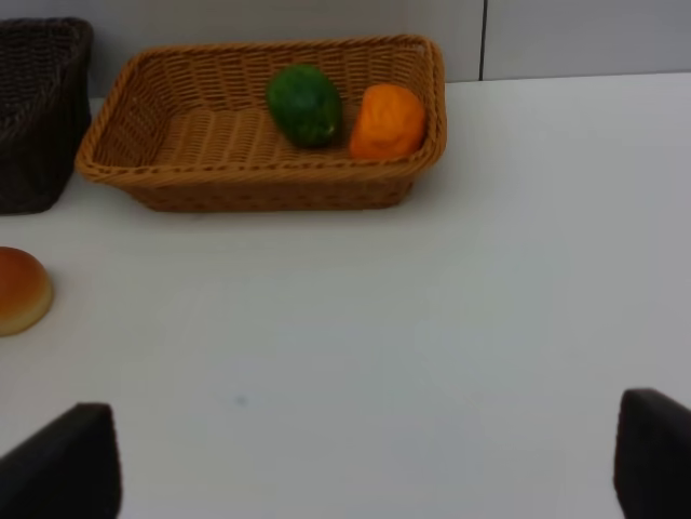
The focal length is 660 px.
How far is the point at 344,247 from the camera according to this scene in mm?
549

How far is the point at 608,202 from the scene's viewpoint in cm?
56.2

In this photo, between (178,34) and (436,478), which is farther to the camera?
(178,34)

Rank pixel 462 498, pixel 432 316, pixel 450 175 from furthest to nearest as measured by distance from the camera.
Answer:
pixel 450 175 → pixel 432 316 → pixel 462 498

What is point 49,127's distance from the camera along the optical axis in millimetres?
571

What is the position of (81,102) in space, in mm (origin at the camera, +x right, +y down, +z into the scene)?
(-252, -150, 628)

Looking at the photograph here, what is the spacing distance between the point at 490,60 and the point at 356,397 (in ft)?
1.319

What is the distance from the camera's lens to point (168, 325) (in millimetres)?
505

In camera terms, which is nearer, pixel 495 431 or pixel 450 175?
pixel 495 431

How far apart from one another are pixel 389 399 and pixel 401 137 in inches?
8.92

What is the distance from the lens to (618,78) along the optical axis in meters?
0.682

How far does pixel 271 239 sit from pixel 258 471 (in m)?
0.208

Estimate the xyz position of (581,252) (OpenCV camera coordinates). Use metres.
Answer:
(0.186, -0.007, 0.526)

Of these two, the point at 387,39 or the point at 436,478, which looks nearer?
the point at 436,478

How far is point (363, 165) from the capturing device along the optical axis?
0.528m

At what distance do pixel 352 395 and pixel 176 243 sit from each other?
216 mm

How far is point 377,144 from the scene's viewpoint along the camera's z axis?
56.0cm

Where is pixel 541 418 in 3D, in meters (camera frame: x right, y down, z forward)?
(0.126, 0.103, 0.431)

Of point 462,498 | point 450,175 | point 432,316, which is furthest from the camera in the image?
point 450,175

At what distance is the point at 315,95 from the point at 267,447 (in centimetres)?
32.2

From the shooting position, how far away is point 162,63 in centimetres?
65.8

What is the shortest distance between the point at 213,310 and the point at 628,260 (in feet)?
1.071

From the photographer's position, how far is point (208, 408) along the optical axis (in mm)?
453
